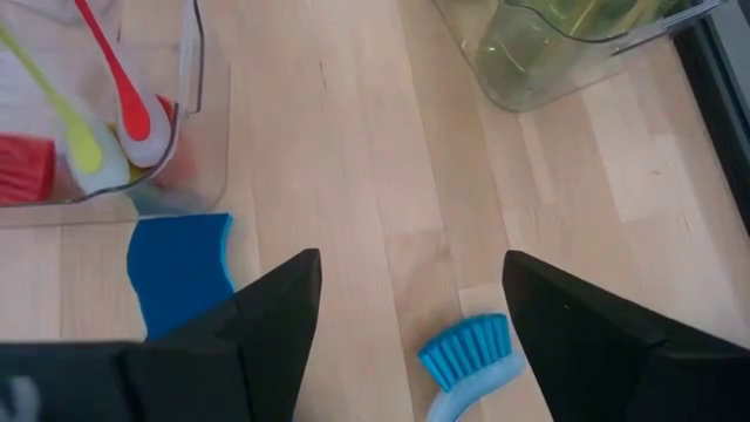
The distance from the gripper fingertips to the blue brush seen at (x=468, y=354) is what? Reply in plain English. roughly 16.8 cm
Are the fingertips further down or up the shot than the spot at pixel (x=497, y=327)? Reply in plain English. The fingertips are further up in the shot.
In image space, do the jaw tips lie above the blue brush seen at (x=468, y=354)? Yes.
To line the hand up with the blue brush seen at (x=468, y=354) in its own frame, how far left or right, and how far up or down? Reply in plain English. It's 5.2 cm to the right and 12.2 cm down.
